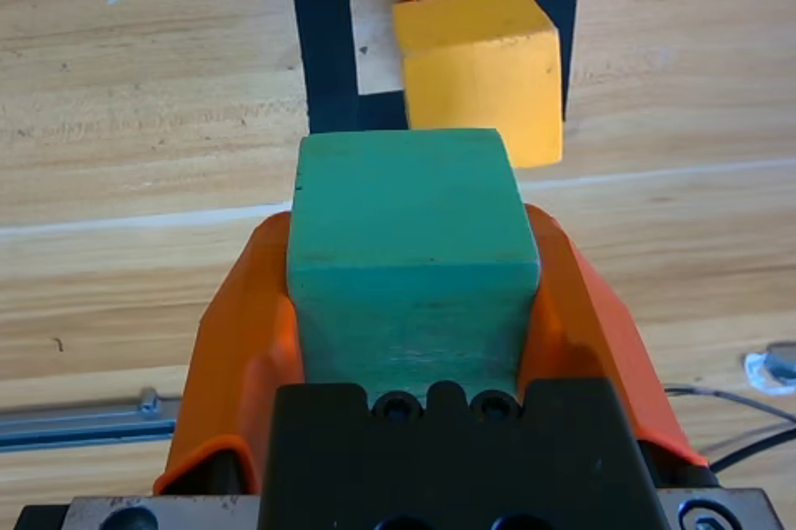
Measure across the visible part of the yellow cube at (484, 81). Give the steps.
Actual size: about 3.9 cm
Opposite edges: (404, 93), (559, 70)
Apparent size = sqrt((559 - 404)^2 + (93 - 70)^2) = 157 px
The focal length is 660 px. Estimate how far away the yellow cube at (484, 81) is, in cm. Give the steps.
Depth = focal length * actual size / apparent size = 660 * 3.9 / 157 = 16.4 cm
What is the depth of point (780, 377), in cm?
33.4
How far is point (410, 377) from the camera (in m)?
0.12
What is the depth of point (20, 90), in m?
0.25
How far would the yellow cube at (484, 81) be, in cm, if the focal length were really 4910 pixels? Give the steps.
Depth = focal length * actual size / apparent size = 4910 * 3.9 / 157 = 122.0 cm
